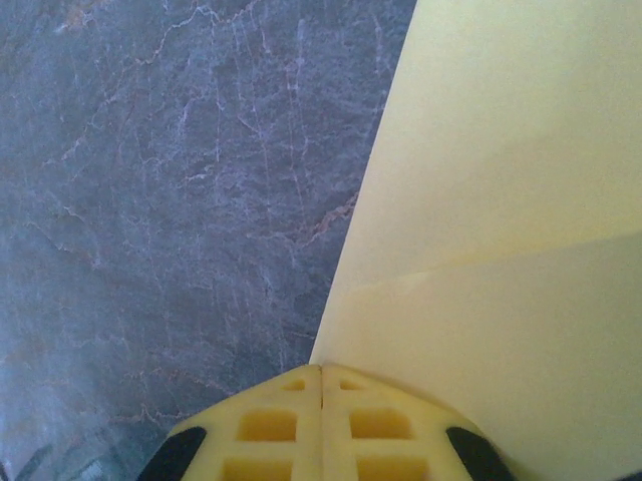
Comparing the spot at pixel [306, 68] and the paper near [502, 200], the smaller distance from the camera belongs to the paper near [502, 200].
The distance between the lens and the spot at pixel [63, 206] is 19.0 cm.
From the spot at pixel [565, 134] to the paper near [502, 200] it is 1.3 cm.
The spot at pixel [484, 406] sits 7.0 cm from the camera.
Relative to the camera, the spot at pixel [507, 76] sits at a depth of 6.2 cm.
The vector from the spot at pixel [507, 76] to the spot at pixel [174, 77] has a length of 9.8 cm.
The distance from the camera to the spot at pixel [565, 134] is 5.8 cm.
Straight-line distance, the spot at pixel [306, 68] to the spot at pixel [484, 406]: 7.8 cm.
